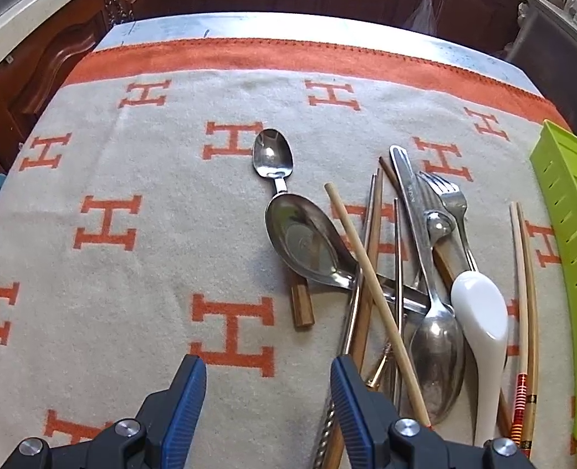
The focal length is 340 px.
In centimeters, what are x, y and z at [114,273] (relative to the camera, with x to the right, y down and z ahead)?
(-10.6, 2.2, 18.7)

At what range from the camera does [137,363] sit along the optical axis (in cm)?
16.1

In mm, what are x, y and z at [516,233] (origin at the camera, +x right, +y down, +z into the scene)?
(184, -5, 231)

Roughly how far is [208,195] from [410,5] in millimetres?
1005

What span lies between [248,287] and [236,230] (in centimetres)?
3.9

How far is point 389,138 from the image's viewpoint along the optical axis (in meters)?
0.27

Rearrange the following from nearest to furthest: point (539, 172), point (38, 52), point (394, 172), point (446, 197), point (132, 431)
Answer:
point (132, 431) → point (446, 197) → point (394, 172) → point (539, 172) → point (38, 52)

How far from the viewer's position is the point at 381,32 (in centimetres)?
40.5

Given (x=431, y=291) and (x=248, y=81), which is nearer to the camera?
(x=431, y=291)

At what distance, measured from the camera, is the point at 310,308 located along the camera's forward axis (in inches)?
7.13

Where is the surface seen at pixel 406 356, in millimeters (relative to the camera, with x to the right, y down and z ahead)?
(61, 61, 159)

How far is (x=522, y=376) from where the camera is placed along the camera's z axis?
0.16 m

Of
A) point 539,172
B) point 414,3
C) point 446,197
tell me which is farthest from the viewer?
point 414,3

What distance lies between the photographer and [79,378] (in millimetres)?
151

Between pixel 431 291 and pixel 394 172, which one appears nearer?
pixel 431 291

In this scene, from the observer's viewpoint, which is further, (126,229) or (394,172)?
(394,172)

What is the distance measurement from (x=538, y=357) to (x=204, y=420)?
0.22m

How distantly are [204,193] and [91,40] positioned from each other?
1.585 feet

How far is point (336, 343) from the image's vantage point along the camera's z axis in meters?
0.18

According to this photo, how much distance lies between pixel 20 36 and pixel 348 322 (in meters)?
0.46

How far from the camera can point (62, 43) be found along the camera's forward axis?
376 mm

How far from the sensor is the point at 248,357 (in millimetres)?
169

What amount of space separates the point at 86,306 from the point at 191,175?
0.11 m
